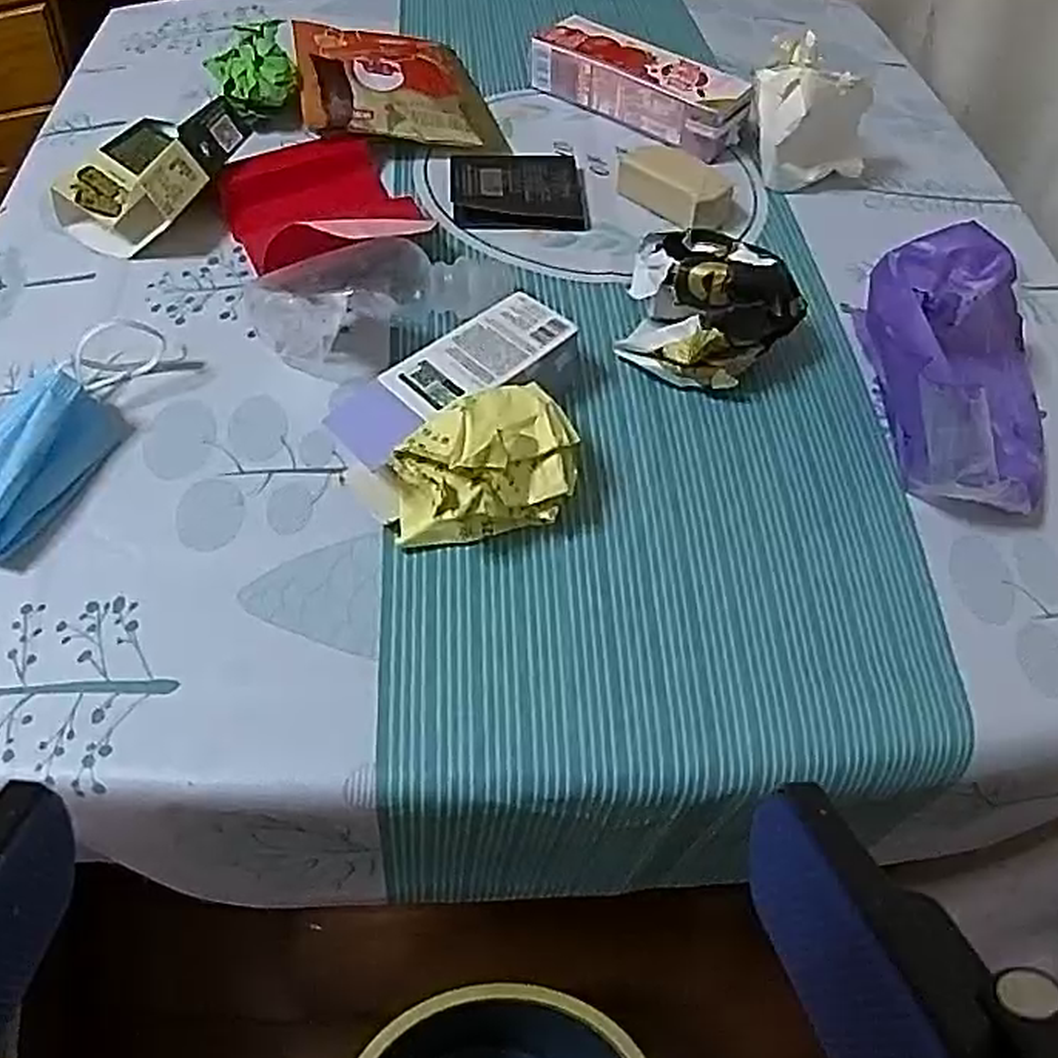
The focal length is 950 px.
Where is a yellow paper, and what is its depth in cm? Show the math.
Pixel: (494, 463)
Edges: (393, 485), (576, 441)
Apparent span = sqrt((576 - 393)^2 + (485 - 441)^2) = 188 px
Physical span ≈ 7.0 cm
Depth = focal length * physical span / apparent span = 950 * 7.0 / 188 = 35.4 cm
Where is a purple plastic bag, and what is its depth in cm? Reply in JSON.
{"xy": [940, 364], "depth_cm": 31.3}
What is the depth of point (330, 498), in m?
0.382
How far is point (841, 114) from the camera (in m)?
0.454
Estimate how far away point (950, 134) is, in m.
0.538
